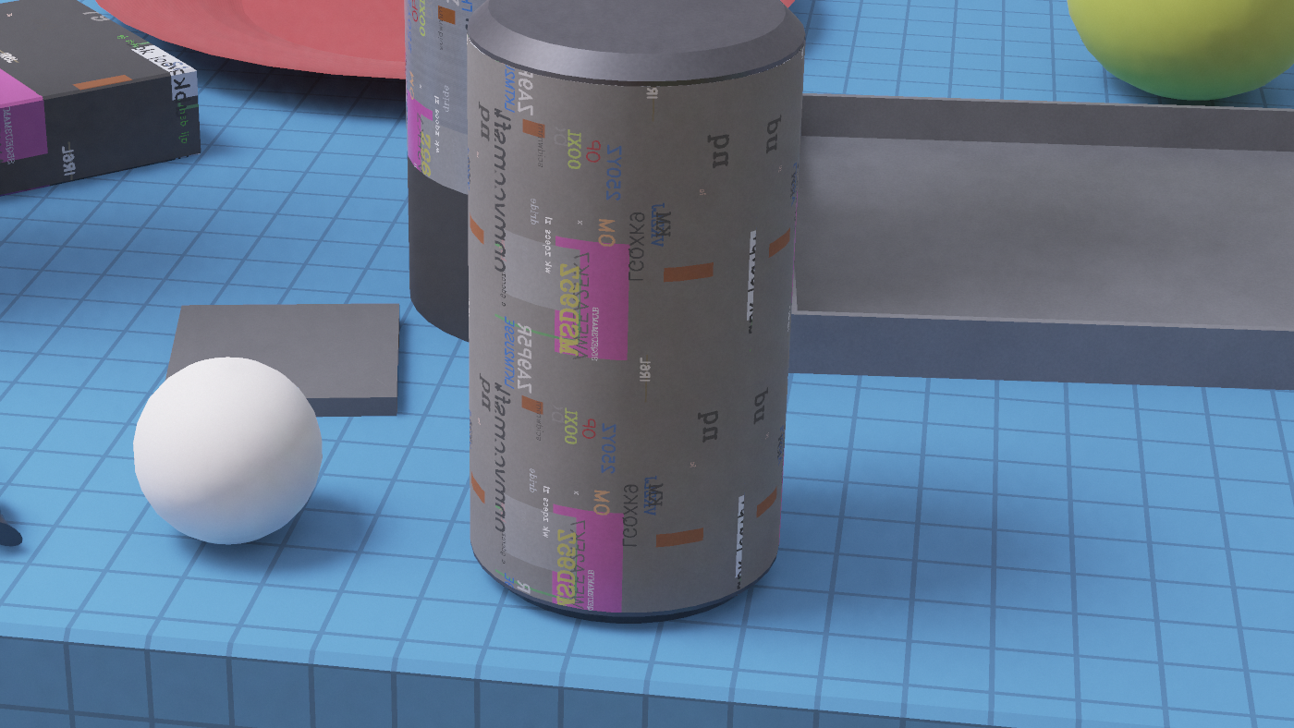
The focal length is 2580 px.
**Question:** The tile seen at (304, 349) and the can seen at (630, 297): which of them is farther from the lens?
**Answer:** It would be the tile.

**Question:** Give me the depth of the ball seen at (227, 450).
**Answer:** 53.0 centimetres, roughly.

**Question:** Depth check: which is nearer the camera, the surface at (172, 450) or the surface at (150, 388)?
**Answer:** The surface at (172, 450).

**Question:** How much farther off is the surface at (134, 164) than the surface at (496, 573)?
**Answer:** That's about 22.2 centimetres.

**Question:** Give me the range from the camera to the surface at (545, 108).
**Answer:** Roughly 48.1 centimetres.

